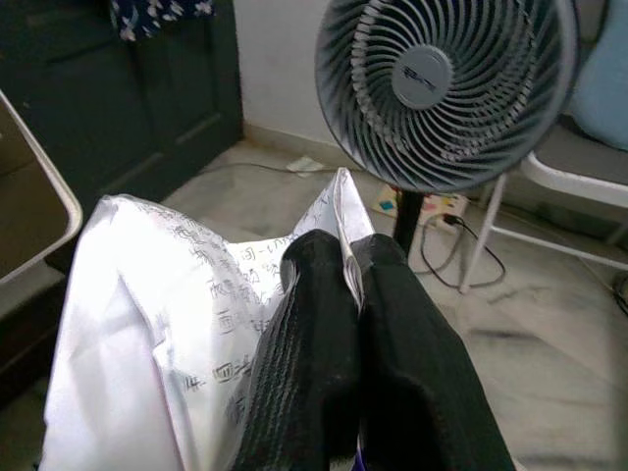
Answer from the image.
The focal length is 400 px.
Input: What's the camera depth reading for pixel (113, 22)?
Output: It's roughly 88.0 centimeters from the lens.
Input: What is the direct line distance between pixel (526, 379) and pixel (225, 450)?
Output: ~97.6 centimeters
Input: Along the viewing direction, how far away is pixel (466, 99)?
Output: Maybe 39.7 centimeters.
Input: Is the distance from the camera to pixel (130, 316) greater than the distance to pixel (52, 250)?
Output: No.
Input: Can you tell me whether pixel (225, 450) or pixel (518, 81) is closer to the camera?
Output: Pixel (225, 450).
Input: For the log: distance between pixel (466, 99) and pixel (52, 250)?
Output: They're about 45.8 centimeters apart.
Input: How far apart are pixel (518, 81) and pixel (130, 316) in real space, point to point?
Output: Close to 40.0 centimeters.
